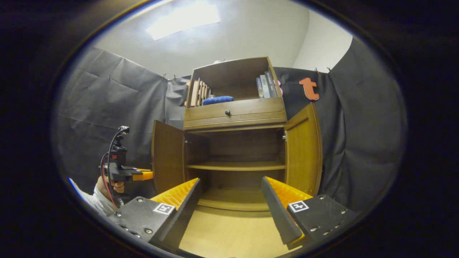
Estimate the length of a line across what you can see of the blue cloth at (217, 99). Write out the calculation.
Real span ≈ 20.0 cm
Edge pixels: (202, 102), (233, 97)
Span in the image = sqrt((233 - 202)^2 + (102 - 97)^2) = 31 px
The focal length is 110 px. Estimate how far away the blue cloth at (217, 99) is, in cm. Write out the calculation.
Distance = focal length * real span / span in the image = 110 * 20.0 / 31 = 71.0 cm
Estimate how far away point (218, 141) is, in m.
1.01
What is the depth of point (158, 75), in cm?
100.8
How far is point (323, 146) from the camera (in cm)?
78.9
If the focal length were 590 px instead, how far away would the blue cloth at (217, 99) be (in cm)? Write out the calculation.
Distance = focal length * real span / span in the image = 590 * 20.0 / 31 = 380.6 cm
